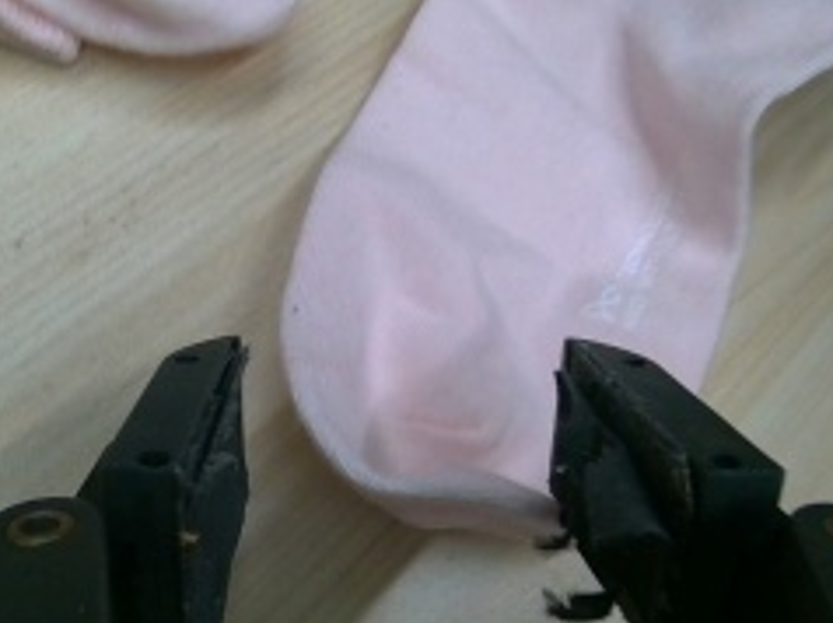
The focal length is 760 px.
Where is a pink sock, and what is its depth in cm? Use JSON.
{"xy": [530, 218], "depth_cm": 14.5}
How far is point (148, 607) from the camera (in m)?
0.073
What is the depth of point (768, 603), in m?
0.067
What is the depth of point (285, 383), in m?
0.129
